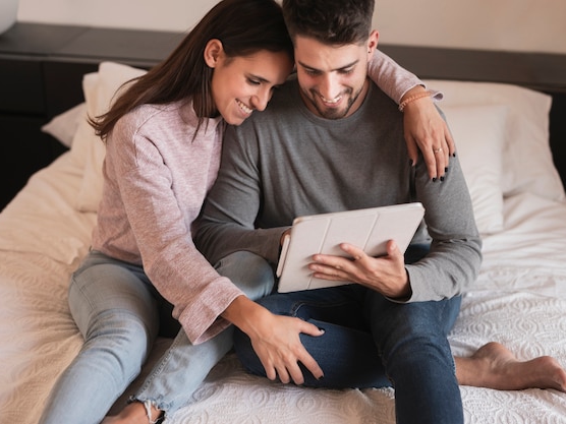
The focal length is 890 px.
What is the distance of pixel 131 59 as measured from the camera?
255 centimetres

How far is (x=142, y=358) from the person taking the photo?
1622 mm

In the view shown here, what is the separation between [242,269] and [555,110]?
3.93ft

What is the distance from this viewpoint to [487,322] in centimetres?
180

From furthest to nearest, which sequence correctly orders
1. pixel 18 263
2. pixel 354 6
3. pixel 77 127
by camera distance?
pixel 77 127 → pixel 18 263 → pixel 354 6

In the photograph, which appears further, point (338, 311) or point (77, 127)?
point (77, 127)

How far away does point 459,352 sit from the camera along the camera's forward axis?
172 centimetres

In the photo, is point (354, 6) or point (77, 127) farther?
point (77, 127)

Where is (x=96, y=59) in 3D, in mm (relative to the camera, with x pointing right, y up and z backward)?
(-537, 439, -2578)

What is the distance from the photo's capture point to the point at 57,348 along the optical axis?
1.70 m

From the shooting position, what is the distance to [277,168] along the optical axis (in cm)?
180

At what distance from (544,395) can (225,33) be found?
34.2 inches

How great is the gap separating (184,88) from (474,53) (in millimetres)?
1212

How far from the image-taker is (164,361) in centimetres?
156

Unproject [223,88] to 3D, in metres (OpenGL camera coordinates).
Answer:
(-0.11, 0.23, -1.68)

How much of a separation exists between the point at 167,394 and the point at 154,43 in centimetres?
145

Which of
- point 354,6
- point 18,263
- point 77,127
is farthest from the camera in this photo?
point 77,127

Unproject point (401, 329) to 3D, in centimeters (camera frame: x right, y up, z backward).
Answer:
(21, -20, -155)

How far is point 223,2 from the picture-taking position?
1.67 meters

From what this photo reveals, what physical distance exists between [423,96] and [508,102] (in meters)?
0.74

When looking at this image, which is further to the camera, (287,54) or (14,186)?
(14,186)

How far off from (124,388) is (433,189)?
0.67 m

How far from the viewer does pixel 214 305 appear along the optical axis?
1564 millimetres
